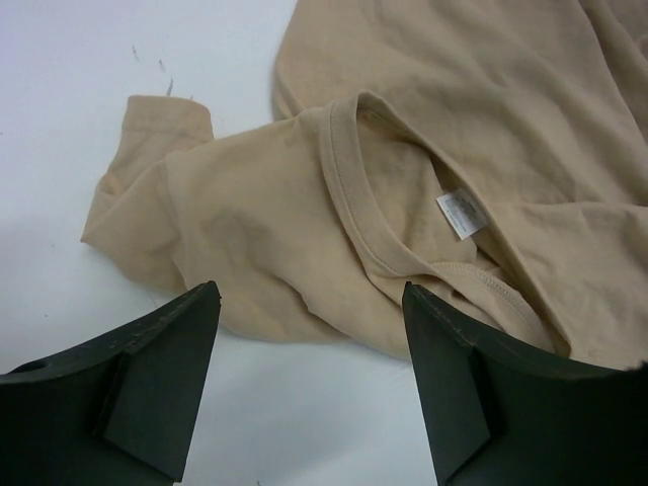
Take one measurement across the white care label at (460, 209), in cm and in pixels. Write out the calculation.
Actual size ~ 2.9 cm
Endpoints: (450, 194), (475, 231)
Apparent size = sqrt((475 - 450)**2 + (231 - 194)**2) = 45 px
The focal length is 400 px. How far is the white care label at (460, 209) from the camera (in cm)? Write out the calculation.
Distance = focal length * actual size / apparent size = 400 * 2.9 / 45 = 25.8 cm
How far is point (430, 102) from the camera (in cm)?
27.3
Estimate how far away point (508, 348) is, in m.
0.08
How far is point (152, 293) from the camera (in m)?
0.27
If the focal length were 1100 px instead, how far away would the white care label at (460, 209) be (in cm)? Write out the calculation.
Distance = focal length * actual size / apparent size = 1100 * 2.9 / 45 = 70.9 cm
